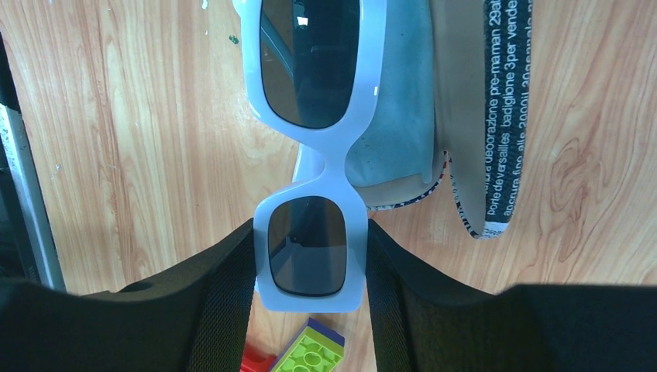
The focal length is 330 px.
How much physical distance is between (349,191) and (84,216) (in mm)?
236

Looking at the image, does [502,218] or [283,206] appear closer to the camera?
[502,218]

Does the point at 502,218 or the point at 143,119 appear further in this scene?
the point at 143,119

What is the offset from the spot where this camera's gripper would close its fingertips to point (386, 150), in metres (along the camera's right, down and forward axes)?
(0.033, -0.035, 0.001)

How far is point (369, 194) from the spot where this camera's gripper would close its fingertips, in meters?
0.03

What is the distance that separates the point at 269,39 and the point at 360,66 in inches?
1.21

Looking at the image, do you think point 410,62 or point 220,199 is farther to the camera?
point 220,199

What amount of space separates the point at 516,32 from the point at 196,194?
0.21 meters

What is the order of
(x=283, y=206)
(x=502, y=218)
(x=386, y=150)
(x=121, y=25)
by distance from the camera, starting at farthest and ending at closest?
(x=121, y=25) → (x=386, y=150) → (x=283, y=206) → (x=502, y=218)

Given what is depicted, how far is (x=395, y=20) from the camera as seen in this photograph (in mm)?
132

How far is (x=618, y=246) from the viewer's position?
0.688 ft

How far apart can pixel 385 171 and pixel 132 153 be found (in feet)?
0.59

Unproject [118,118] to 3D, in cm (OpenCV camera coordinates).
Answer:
(-14.0, -4.4, 22.3)

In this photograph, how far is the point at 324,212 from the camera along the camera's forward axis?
0.422 feet

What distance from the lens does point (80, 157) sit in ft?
0.78

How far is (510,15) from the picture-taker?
85 mm

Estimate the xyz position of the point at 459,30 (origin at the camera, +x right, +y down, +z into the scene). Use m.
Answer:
(0.042, -0.048, 0.104)

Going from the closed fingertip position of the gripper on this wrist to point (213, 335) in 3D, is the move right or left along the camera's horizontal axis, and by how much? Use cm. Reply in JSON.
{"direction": "left", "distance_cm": 2.2}

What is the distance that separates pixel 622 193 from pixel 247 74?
0.741 feet

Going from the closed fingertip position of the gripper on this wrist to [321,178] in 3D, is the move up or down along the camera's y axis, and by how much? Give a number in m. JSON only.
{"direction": "up", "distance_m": 0.022}

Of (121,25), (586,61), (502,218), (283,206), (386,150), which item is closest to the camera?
(502,218)

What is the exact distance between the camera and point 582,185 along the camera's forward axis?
0.654 feet

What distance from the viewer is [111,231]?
0.26 m

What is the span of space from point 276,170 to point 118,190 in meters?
0.12

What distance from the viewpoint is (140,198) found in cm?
24.2

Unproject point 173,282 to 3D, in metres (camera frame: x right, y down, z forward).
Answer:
(-0.036, 0.023, 0.079)

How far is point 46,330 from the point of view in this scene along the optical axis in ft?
0.12
